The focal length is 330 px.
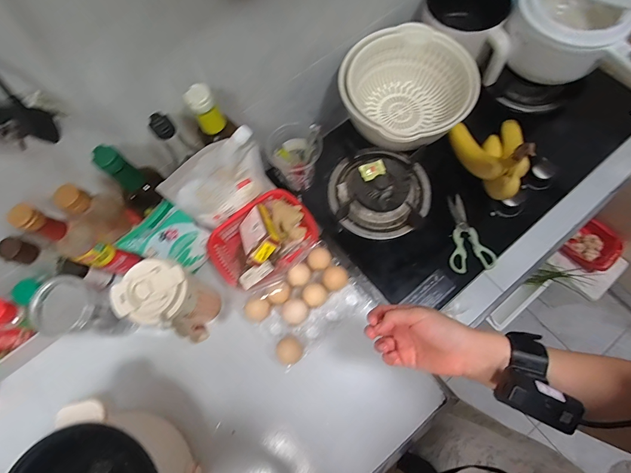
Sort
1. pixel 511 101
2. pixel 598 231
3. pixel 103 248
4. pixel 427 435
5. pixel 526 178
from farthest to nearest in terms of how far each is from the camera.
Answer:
pixel 598 231, pixel 511 101, pixel 526 178, pixel 427 435, pixel 103 248

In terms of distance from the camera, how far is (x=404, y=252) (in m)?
0.629

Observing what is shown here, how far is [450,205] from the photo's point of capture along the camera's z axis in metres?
0.655

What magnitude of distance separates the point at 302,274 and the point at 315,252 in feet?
0.147

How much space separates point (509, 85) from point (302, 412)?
78.8 centimetres

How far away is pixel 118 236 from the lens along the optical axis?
525 millimetres

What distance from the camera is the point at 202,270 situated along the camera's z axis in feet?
2.055

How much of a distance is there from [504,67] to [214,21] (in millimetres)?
562

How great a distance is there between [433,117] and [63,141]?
0.642 m

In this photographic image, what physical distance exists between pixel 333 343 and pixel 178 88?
0.469 meters

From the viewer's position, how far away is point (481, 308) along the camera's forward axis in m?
0.699

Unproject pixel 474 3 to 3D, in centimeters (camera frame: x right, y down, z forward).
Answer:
(33.0, -48.5, 69.1)

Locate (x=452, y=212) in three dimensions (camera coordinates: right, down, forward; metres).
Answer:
(0.267, -0.046, 0.649)

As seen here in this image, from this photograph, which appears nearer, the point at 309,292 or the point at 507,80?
the point at 309,292

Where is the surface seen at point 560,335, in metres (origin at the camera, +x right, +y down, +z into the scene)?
(0.939, 0.380, 1.274)

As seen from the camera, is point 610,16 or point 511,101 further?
point 511,101

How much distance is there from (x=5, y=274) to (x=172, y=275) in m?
0.300

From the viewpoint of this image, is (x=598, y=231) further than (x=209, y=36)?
Yes

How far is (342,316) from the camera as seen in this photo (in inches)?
23.15

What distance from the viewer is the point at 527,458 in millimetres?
425

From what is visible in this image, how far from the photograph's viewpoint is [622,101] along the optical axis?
679 millimetres

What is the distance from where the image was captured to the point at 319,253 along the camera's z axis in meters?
0.585

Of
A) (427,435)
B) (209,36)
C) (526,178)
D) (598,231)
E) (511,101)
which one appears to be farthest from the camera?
(598,231)
